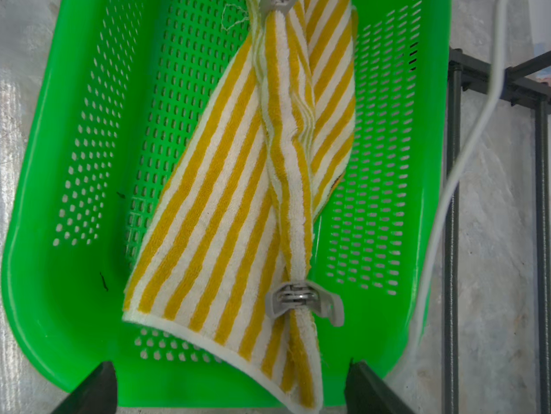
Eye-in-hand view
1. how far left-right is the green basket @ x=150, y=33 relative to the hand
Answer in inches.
Left 3.0 inches
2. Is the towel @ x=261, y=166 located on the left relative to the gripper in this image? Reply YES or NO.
NO
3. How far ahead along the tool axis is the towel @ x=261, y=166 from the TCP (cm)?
~14.4 centimetres
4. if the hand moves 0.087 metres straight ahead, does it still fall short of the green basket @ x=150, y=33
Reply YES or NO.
YES
